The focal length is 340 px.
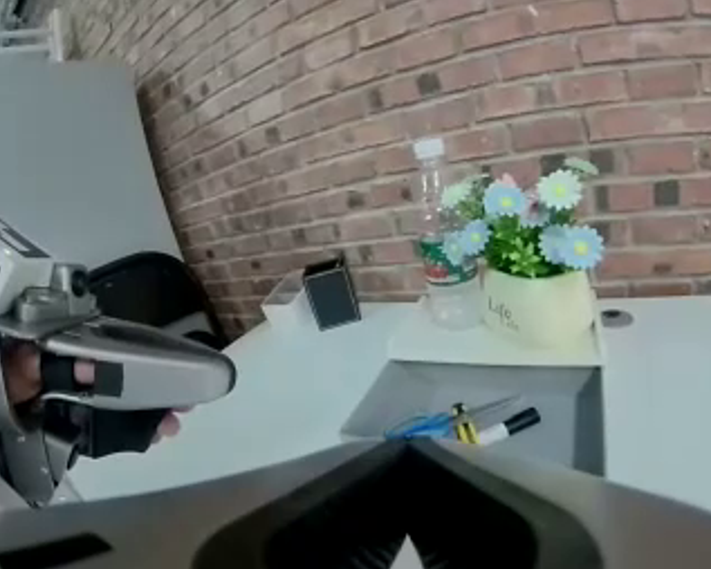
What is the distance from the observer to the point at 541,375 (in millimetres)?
320

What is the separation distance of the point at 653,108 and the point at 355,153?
1.718ft

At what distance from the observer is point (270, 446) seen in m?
0.413

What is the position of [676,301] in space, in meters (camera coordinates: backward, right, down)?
(-0.395, 0.506, 0.031)

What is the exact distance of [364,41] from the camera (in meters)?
0.532

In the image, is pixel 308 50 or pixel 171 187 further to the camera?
pixel 171 187

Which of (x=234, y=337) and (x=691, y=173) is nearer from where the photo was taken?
(x=691, y=173)

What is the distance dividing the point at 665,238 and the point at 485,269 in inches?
13.84

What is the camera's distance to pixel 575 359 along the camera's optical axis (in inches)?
11.22

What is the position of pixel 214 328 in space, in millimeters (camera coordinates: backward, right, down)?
(-987, -418, 128)

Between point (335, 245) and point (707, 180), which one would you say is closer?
point (707, 180)

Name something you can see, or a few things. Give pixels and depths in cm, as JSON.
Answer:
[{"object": "box", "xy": [575, 422], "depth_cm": 28.4}]

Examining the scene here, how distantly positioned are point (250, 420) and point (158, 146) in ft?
2.939

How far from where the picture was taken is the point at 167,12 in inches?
28.87

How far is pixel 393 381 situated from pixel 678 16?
0.661m

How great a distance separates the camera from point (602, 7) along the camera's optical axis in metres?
0.324

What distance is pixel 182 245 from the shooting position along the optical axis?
1068 millimetres

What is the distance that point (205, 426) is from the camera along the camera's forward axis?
490 millimetres
